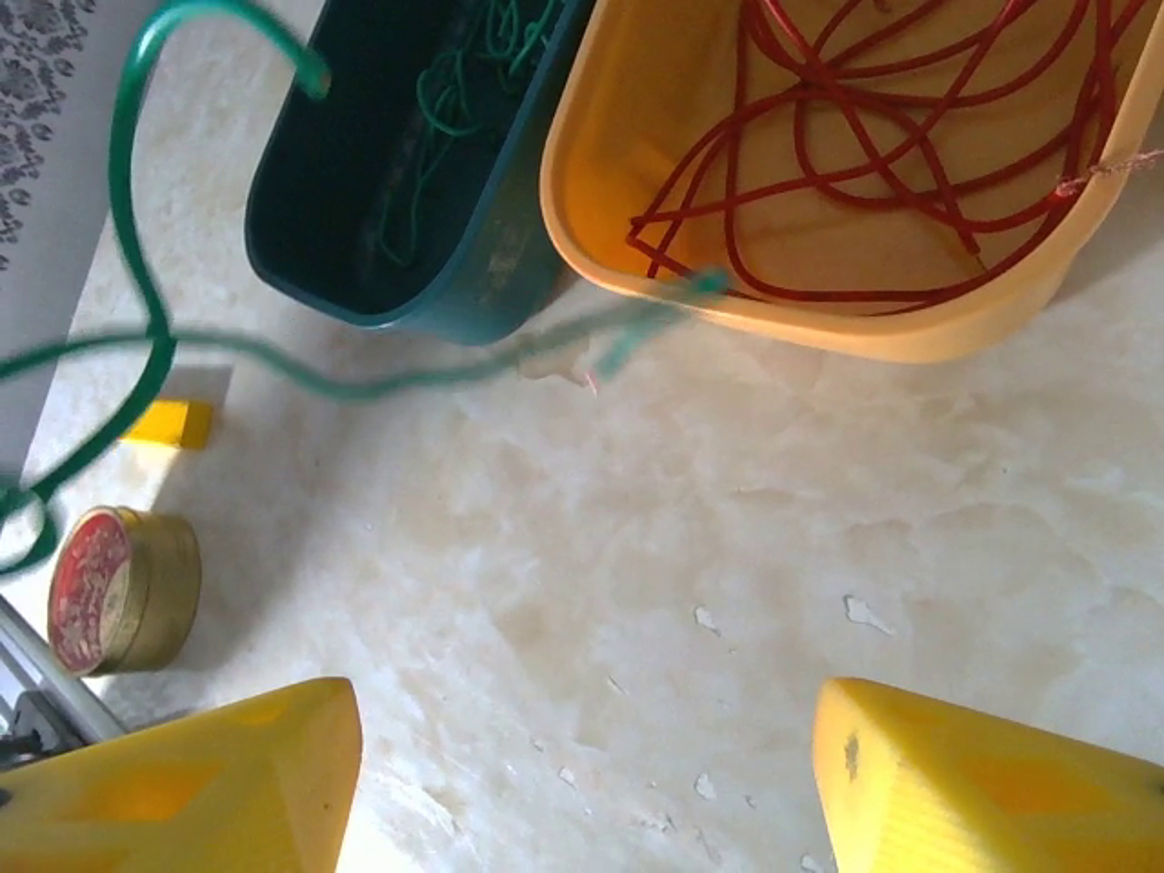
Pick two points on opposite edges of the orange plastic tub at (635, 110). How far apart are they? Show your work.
Real size ~ 15.8 cm
Edges: (541, 181), (1126, 181)
Apparent size = 1126 - 541 = 585 px
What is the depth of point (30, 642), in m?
0.524
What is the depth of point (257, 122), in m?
0.490
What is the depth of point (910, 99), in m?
0.234
